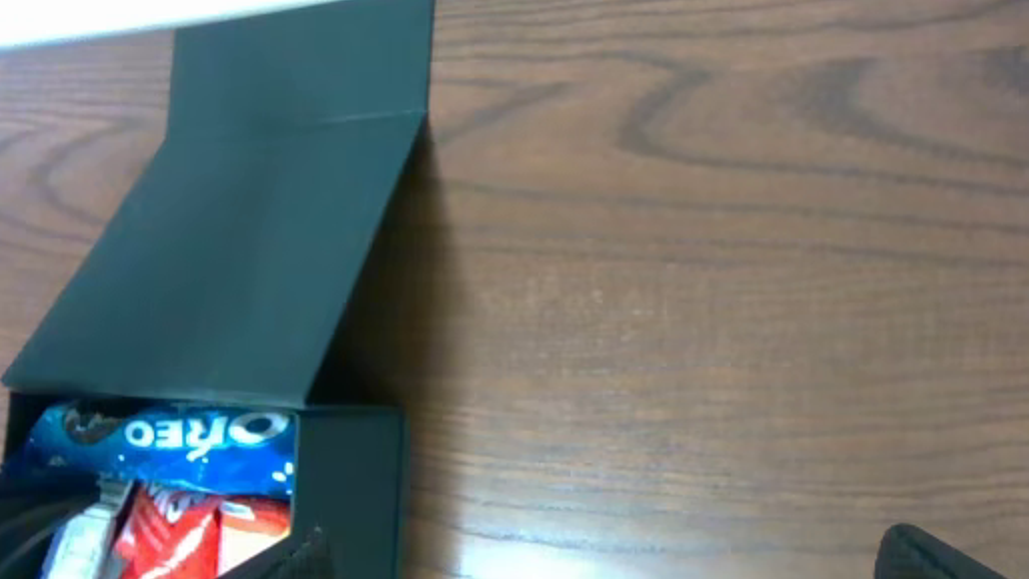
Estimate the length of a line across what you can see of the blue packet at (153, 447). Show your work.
Real size ≈ 3.8 cm
Edges: (150, 480), (158, 405)
Size in pixels = √((158 - 150)² + (480 - 405)²) = 75 px
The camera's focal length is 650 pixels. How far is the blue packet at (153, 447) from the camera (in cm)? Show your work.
Distance = focal length × real size / size in pixels = 650 × 3.8 / 75 = 32.9 cm
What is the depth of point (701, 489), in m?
0.307
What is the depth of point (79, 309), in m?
0.360
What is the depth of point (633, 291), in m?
0.325
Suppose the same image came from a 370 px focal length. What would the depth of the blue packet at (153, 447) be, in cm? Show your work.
Distance = focal length × real size / size in pixels = 370 × 3.8 / 75 = 18.7 cm
